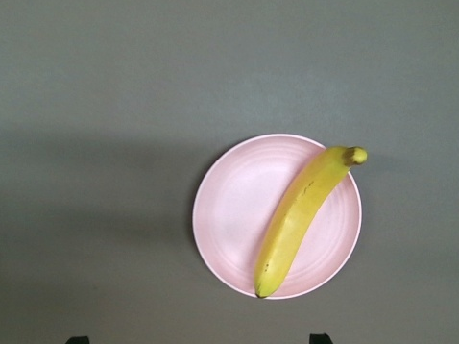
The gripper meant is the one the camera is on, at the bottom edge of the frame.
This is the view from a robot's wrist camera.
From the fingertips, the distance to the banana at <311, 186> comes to 10.6 in.
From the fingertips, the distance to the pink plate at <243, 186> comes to 11.2 in.
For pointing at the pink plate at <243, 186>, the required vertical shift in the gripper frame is up.
